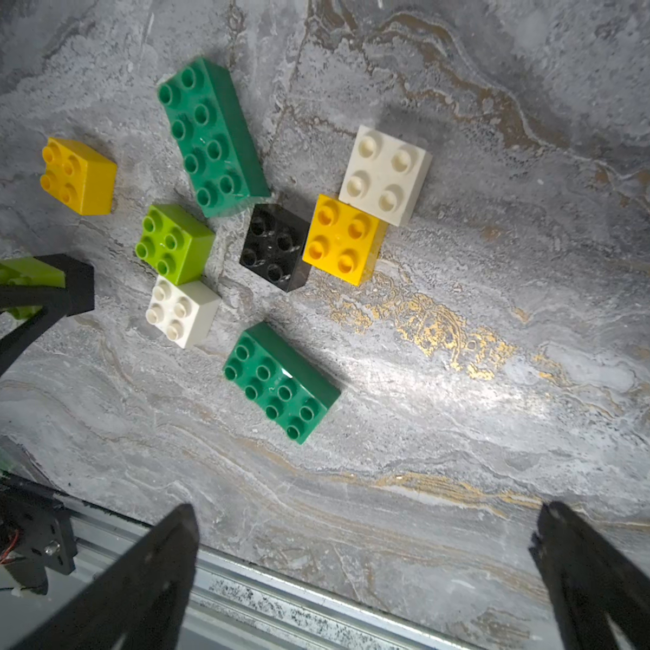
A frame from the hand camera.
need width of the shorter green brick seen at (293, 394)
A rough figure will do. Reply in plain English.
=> Looks like 0.04m.
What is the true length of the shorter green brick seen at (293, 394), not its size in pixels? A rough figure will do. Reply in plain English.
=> Estimated 0.06m.
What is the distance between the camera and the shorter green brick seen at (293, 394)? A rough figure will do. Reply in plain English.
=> Estimated at 0.20m.
